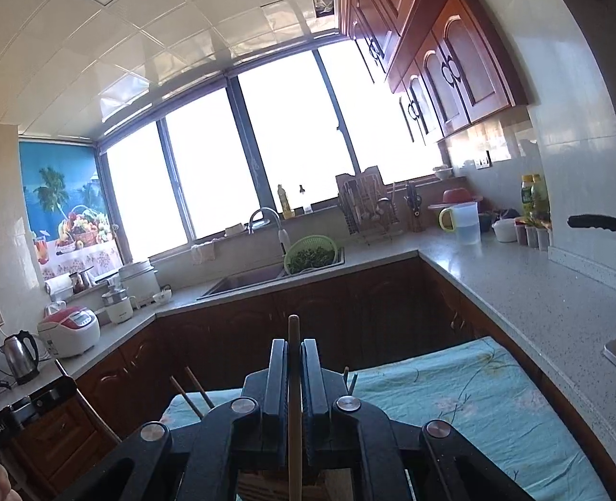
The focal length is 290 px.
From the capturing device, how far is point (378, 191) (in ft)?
6.06

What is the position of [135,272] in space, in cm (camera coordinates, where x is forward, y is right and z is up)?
(164.5, -109.6, -12.5)

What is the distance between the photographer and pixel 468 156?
5.167ft

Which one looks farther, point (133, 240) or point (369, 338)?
point (133, 240)

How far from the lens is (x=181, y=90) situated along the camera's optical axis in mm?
1901

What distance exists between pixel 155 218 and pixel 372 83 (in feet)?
6.60

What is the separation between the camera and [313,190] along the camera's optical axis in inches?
82.93

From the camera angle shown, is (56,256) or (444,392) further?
(56,256)

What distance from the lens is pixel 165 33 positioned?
1151 millimetres

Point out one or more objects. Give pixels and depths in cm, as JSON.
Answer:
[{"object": "wooden chopstick", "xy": [295, 426], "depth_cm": 9.7}, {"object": "slatted wooden holder", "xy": [323, 498], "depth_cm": 21.0}, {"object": "floral tablecloth", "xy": [475, 417], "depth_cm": 33.6}]

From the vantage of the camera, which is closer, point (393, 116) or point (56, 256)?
point (56, 256)

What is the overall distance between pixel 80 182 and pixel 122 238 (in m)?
0.62

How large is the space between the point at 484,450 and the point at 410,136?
2.05 meters

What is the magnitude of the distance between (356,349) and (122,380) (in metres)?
1.15

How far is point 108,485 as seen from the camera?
0.131 feet

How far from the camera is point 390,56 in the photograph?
3.983 feet

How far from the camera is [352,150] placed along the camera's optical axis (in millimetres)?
2036

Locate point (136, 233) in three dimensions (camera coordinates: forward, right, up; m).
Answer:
(2.199, -1.454, 0.170)
